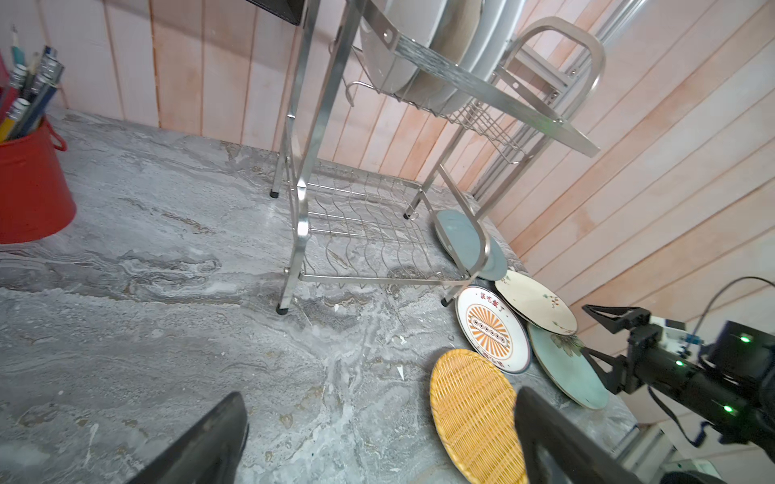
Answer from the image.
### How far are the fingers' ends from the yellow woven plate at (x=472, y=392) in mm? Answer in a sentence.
Measured from the fingertips, the yellow woven plate is 398 millimeters away.

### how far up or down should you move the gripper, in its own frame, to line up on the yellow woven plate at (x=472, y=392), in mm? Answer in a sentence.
In the end effector's frame, the vertical correction needed to align with the yellow woven plate at (x=472, y=392) is 292 millimeters down.

